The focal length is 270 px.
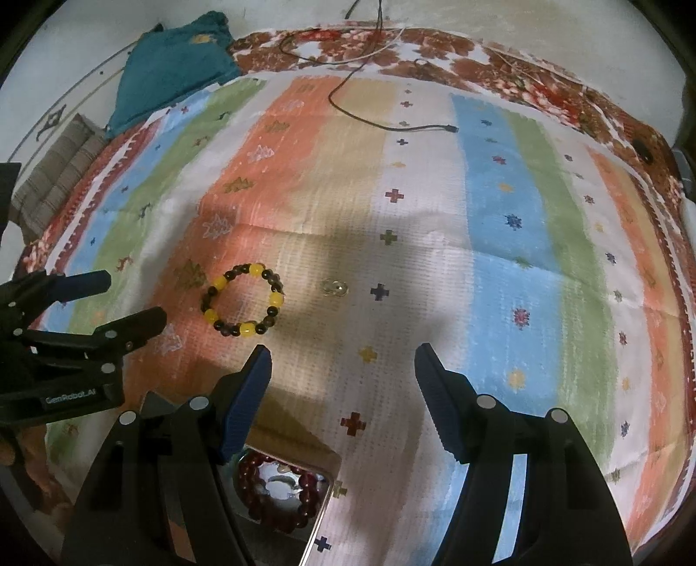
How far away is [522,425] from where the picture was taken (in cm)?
6.2

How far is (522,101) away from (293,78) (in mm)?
526

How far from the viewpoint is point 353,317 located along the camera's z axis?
22.7cm

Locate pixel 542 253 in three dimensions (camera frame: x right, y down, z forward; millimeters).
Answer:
(220, -35, 241)

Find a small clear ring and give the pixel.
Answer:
(333,287)

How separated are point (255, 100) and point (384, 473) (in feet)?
1.925

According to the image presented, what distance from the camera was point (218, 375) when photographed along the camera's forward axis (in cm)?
20.6

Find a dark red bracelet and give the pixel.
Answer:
(278, 492)

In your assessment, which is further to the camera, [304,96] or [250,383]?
[304,96]

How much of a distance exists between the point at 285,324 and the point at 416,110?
0.387 m

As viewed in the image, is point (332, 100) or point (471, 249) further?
point (332, 100)

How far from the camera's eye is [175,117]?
408mm

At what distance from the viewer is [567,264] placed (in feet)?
0.772

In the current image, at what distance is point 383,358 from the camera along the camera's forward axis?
0.691ft

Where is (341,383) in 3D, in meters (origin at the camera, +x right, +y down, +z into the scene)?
(-0.005, 0.078, 0.204)

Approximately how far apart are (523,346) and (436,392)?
0.179 m

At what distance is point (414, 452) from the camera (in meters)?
0.172

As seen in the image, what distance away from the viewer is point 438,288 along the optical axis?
0.232m

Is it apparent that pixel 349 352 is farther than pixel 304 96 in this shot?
No
